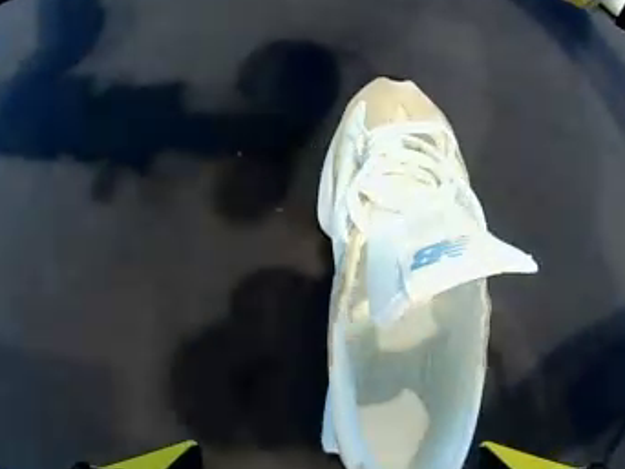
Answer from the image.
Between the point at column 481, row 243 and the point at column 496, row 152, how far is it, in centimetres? 21.3 centimetres
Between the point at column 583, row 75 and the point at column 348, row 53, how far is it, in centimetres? 26.5 centimetres
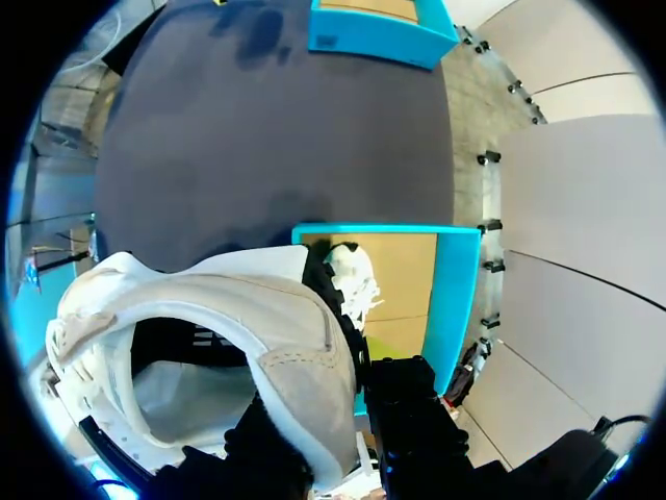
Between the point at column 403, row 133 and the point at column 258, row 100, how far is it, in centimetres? 31.2 centimetres
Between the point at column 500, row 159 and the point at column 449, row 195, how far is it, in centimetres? 124.9 centimetres
